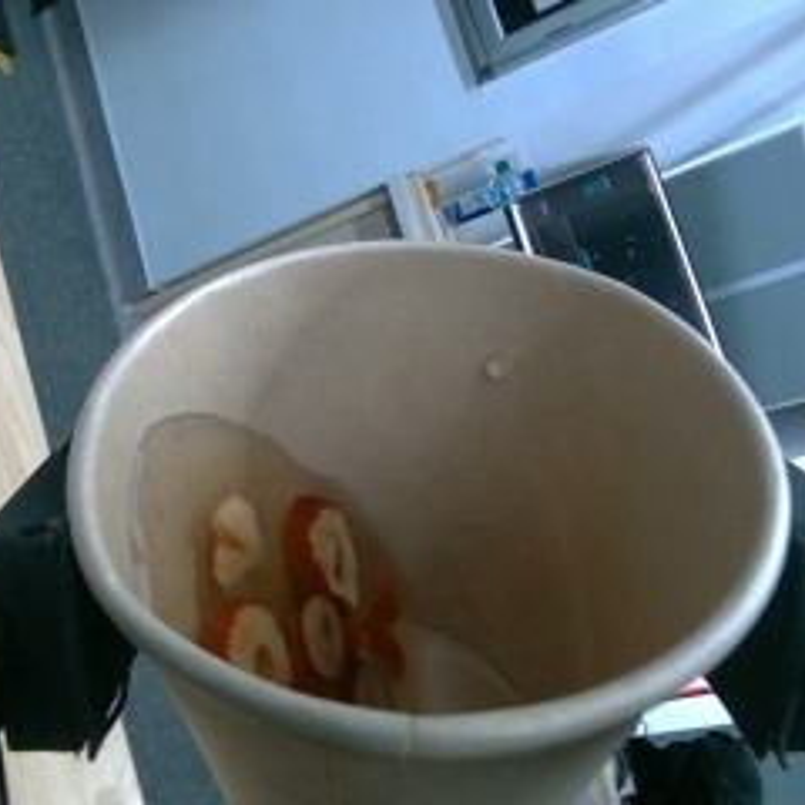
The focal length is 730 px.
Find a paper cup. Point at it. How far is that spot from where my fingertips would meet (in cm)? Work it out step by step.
Where the fingertips would meet: at (394, 445), depth ≈ 11.2 cm
Paper cup: at (534, 437), depth ≈ 11.3 cm
Ahead = object depth - fingertip depth = 11.3 - 11.2 = 0.1 cm
Right of the fingertips ≈ 2.2 cm
Down from the fingertips ≈ -0.1 cm
Total distance = √(ahead² + right² + down²) = √(0.1² + 2.2² + (-0.1)²) = 2.2 cm
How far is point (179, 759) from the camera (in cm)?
142.2
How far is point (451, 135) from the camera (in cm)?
140.1
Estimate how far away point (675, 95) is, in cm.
139.7
